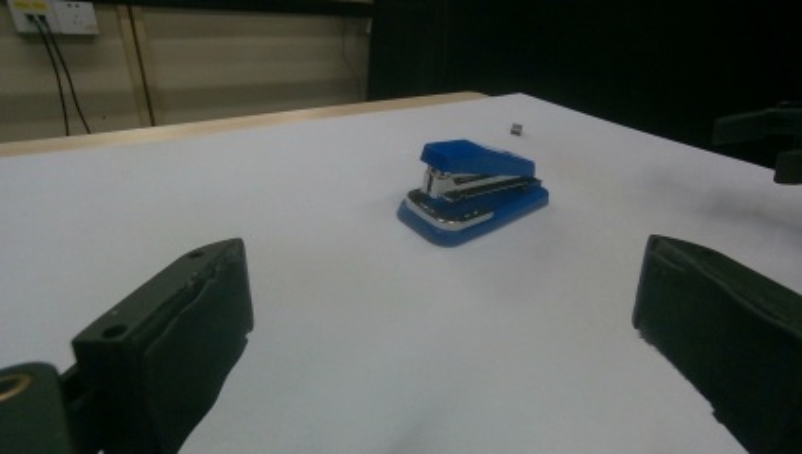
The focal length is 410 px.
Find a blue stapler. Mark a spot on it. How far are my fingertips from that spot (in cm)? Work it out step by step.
Where the fingertips would meet: at (436, 254), depth ≈ 11.4 cm
Blue stapler: at (479, 192), depth ≈ 29.9 cm
Forward = object depth − fingertip depth = 29.9 − 11.4 = 18.5 cm
Right of the fingertips ≈ 4.7 cm
Down from the fingertips ≈ -3.3 cm
Distance = √(forward² + right² + down²) = √(18.5² + 4.7² + (-3.3)²) = 19.4 cm
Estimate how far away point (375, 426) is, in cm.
16.1
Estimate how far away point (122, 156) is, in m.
0.337
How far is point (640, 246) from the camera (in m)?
0.308
